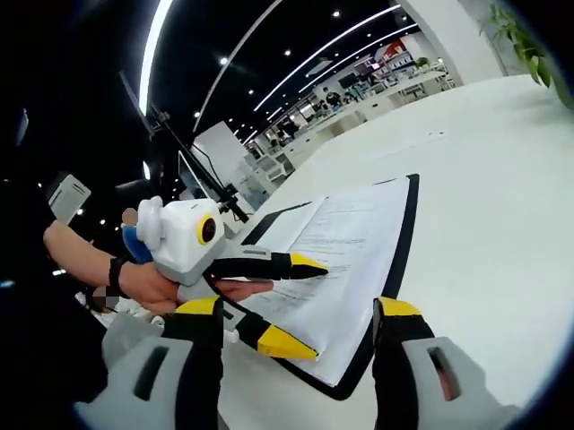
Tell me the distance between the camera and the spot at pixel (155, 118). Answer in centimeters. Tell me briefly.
Close to 58.8 centimeters.
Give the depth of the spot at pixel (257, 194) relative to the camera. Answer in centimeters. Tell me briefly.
Roughly 421.7 centimeters.
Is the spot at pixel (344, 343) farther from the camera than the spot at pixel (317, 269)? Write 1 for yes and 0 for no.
0
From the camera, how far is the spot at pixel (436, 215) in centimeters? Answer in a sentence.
The depth is 17.8 centimeters.
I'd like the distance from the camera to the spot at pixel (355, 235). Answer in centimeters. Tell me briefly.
Somewhere near 24.5 centimeters.
